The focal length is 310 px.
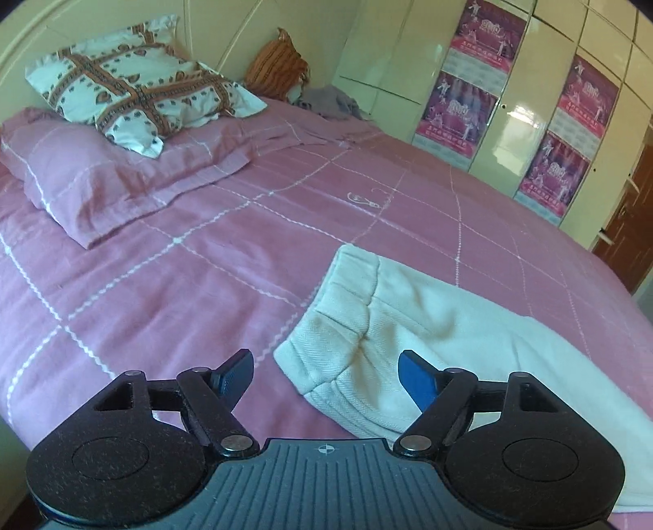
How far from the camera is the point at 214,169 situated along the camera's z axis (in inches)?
17.88

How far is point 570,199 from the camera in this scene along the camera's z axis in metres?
1.551

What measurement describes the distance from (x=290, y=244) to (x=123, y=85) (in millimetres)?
405

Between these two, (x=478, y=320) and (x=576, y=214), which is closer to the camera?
(x=478, y=320)

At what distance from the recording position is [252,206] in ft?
1.318

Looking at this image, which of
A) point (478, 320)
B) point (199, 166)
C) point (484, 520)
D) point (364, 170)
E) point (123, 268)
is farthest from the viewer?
point (364, 170)

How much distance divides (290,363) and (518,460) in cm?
17.4

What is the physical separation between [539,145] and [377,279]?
2.004m

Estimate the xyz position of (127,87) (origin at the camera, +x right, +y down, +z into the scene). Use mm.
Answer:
(-320, -317, 343)

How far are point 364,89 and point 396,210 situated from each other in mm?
1612

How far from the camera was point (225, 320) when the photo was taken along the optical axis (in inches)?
9.33

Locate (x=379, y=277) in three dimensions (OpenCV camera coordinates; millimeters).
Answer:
(52, -5, 288)

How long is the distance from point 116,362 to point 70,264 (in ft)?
0.409

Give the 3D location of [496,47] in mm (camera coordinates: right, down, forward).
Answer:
(1070, -1460, 1232)

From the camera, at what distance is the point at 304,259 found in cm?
33.6

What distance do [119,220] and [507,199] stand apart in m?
1.346

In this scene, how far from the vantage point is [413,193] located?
2.095 ft

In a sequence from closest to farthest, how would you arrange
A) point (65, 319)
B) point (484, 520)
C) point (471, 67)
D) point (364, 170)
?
point (484, 520)
point (65, 319)
point (364, 170)
point (471, 67)

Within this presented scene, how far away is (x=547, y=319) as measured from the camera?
0.422 m

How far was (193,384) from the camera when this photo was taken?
8.4 centimetres

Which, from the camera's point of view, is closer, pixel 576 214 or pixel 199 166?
pixel 199 166

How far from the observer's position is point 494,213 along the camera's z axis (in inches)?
30.22
